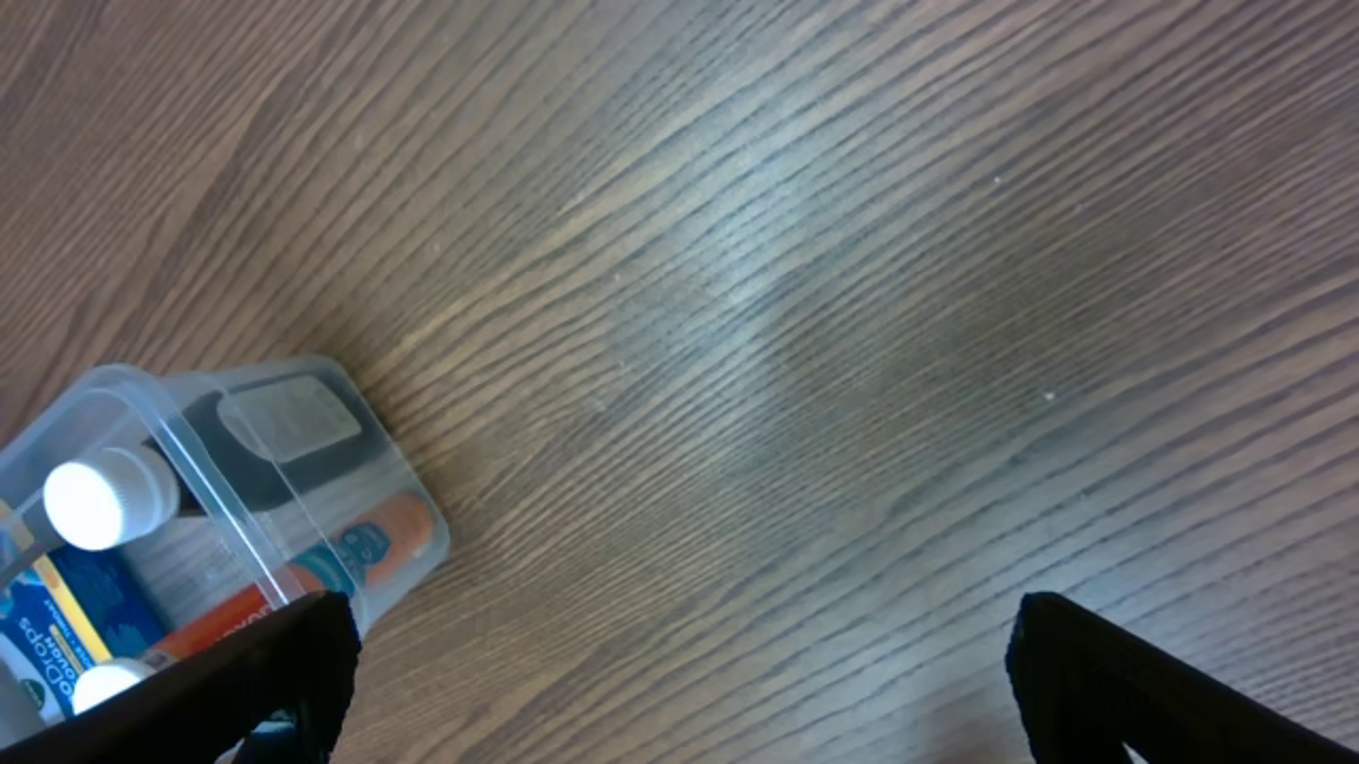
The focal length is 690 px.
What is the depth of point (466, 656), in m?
0.333
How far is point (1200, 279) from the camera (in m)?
0.221
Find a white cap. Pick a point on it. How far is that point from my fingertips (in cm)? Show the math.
Where the fingertips would meet: at (671, 632), depth ≈ 9.5 cm
White cap: at (111, 491), depth ≈ 20.7 cm
Ahead = object depth - fingertip depth = 20.7 - 9.5 = 11.2 cm
Right of the fingertips ≈ -17.1 cm
Down from the fingertips ≈ -0.1 cm
Distance = √(ahead² + right² + down²) = √(11.2² + (-17.1)² + (-0.1)²) = 20.4 cm
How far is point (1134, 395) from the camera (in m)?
0.234
